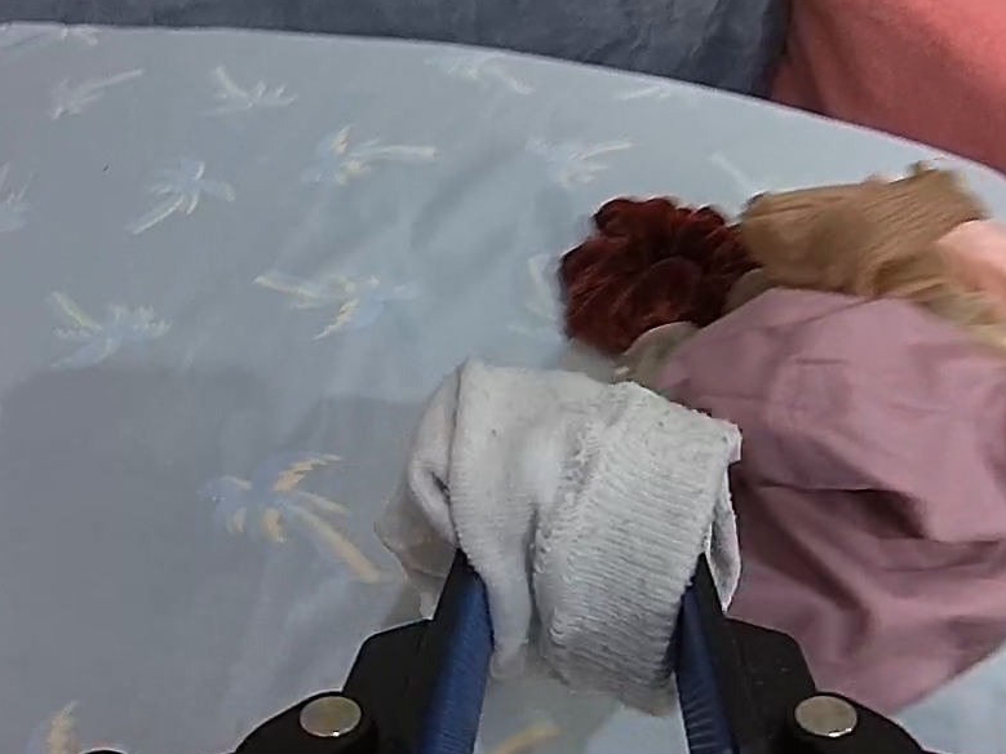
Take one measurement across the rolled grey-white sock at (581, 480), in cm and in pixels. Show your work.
Actual size ≈ 4.5 cm
Opposite edges: (535, 662), (607, 382)
Apparent size = √((607 - 535)² + (662 - 382)²) = 289 px
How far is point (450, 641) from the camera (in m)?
0.091
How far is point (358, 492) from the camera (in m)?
0.221
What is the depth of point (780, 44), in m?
0.708
